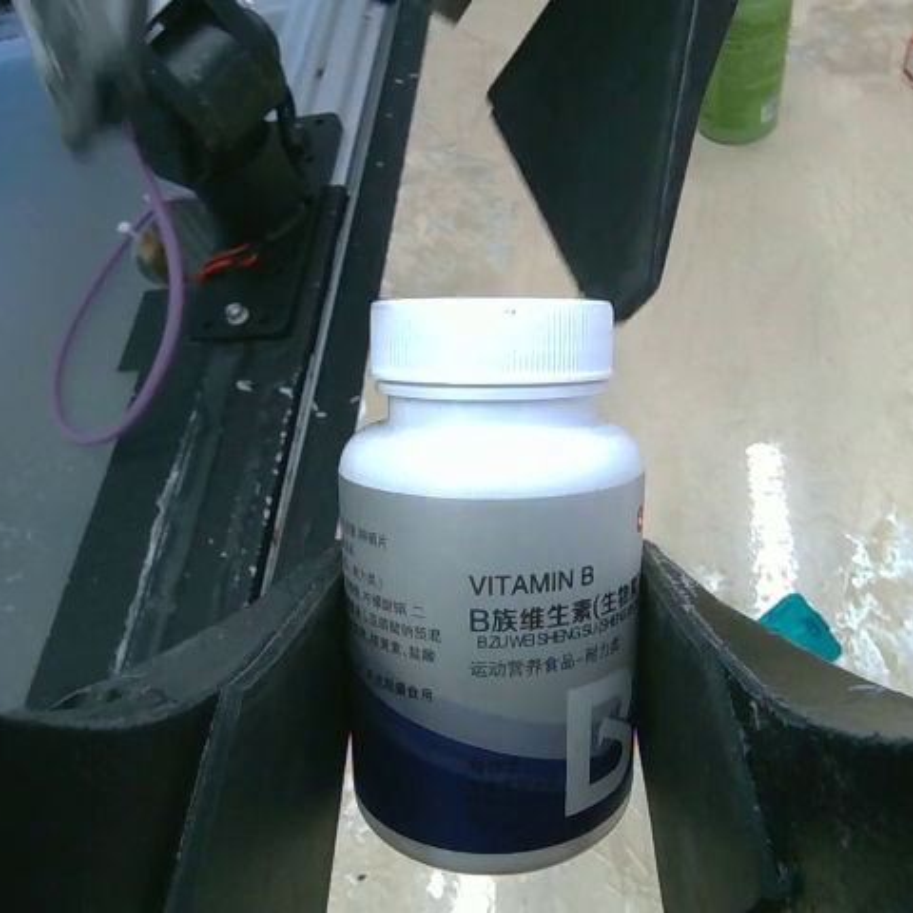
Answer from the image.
| camera range to the pill bottle at (493, 499) | 3.9 in |
| grip width for the pill bottle at (493, 499) | 1.8 in |
